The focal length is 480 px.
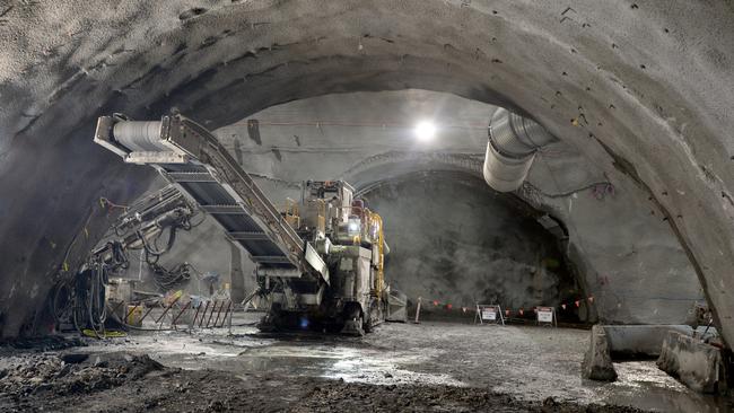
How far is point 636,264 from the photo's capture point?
14.8 m

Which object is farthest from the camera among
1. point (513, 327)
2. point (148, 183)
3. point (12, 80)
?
point (513, 327)

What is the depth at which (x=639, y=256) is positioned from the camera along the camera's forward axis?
14.7 metres

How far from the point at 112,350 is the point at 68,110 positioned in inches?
149

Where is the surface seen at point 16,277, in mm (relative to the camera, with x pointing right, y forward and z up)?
(-4735, 6480, -953)

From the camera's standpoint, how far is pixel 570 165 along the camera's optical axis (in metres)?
15.3

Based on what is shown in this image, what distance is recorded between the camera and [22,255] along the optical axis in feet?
21.0

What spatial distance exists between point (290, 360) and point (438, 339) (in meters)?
5.03

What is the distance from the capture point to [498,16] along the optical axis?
369cm

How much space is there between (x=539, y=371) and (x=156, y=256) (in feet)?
43.0

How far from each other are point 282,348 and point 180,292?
283 inches

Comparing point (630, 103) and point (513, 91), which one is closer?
point (630, 103)

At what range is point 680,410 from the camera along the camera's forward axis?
4766 millimetres

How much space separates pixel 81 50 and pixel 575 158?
1406 centimetres

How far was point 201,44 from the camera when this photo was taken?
17.3 feet

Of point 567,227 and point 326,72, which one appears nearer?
point 326,72

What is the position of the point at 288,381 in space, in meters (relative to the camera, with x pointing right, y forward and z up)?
(-0.90, 5.48, -2.00)

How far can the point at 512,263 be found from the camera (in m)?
19.8

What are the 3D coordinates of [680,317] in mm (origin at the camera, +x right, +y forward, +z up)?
(9117, 13961, -3236)

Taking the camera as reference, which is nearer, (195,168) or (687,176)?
(687,176)

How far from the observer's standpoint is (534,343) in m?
10.5

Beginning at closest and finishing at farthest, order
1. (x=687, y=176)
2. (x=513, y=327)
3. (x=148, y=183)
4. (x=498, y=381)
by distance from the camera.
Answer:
(x=687, y=176) → (x=498, y=381) → (x=148, y=183) → (x=513, y=327)

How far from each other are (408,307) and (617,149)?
1609cm
